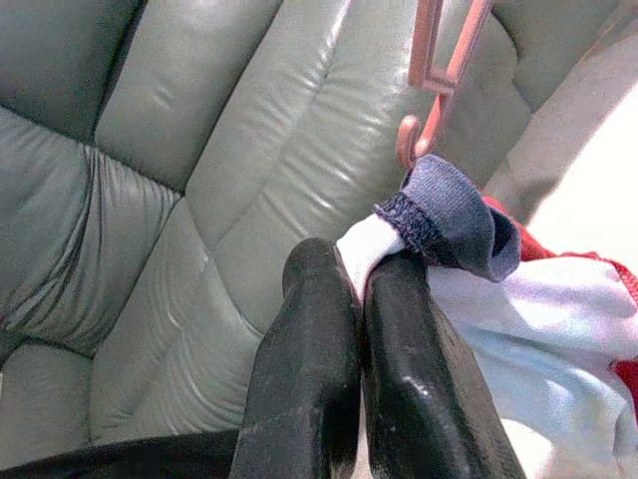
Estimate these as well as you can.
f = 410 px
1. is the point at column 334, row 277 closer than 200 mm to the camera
Yes
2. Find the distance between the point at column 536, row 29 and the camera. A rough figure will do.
Approx. 545 mm
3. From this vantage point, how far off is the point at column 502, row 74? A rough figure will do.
Approx. 548 mm
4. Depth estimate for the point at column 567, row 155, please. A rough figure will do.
Approx. 750 mm
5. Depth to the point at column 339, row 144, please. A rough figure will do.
Approx. 549 mm
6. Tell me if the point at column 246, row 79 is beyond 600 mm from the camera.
Yes
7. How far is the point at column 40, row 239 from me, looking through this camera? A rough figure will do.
Approx. 869 mm
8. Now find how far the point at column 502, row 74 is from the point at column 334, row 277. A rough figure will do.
Approx. 585 mm
